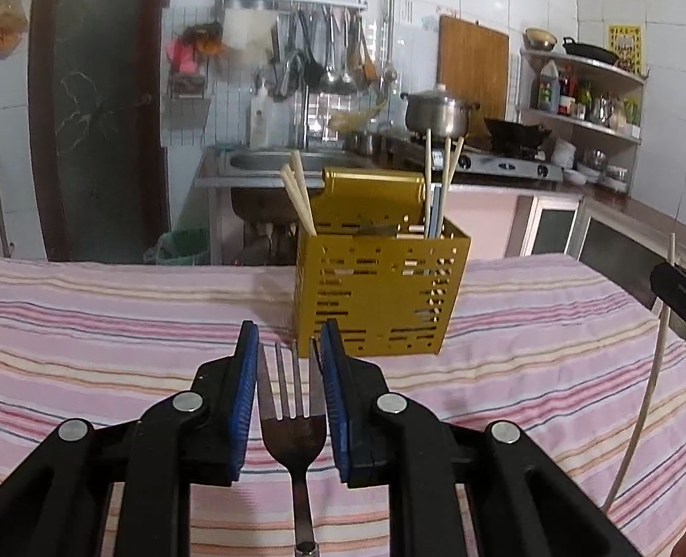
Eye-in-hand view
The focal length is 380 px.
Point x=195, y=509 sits 19.9cm from the camera.
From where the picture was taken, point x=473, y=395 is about 32.8cm away.
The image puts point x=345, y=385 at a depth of 8.9cm.
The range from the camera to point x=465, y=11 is 142.7cm.
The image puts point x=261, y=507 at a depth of 21.2cm.
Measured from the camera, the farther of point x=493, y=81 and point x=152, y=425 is point x=493, y=81.
